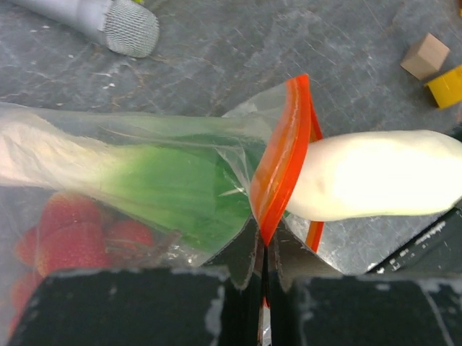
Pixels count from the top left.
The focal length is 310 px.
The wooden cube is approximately 38 millimeters in width.
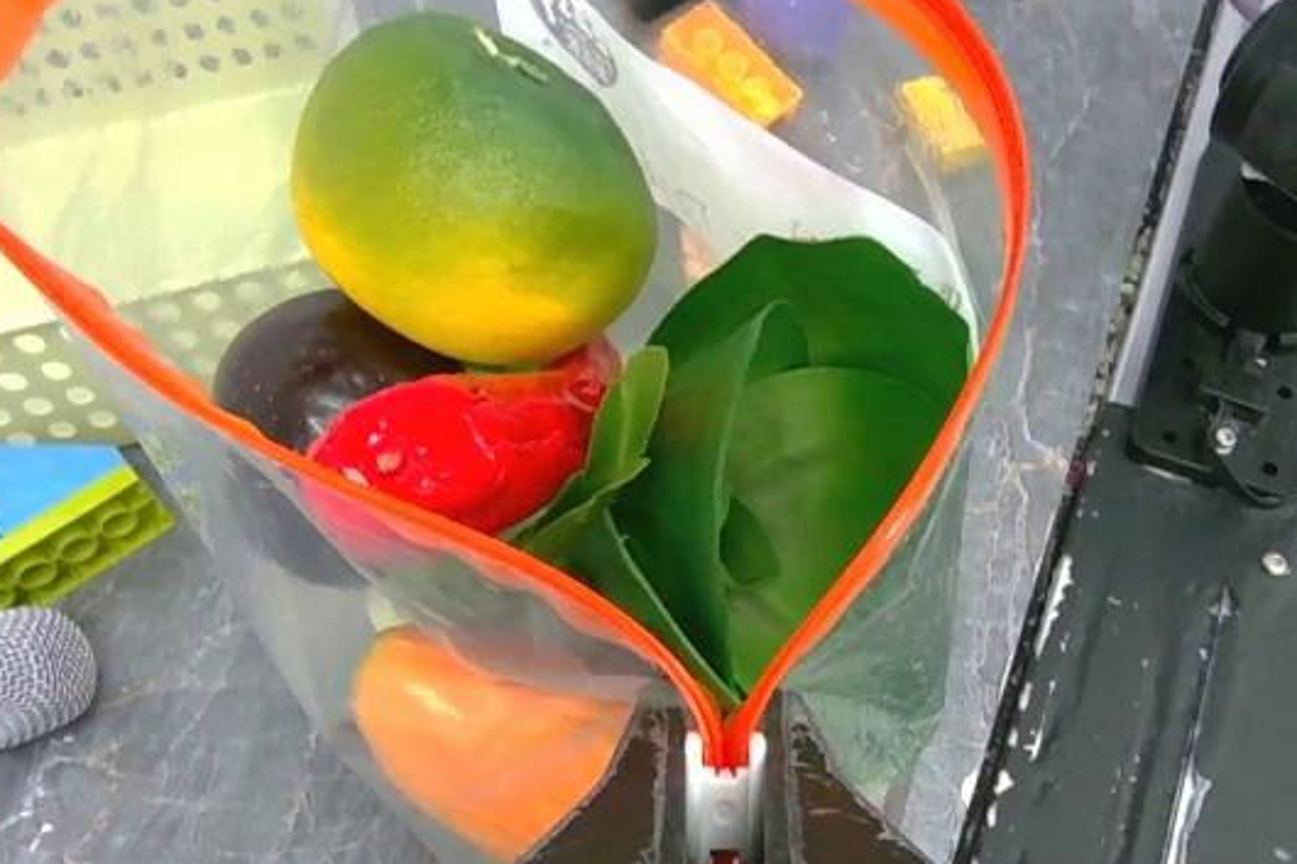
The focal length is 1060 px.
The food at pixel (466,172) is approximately 69 millimeters in width.
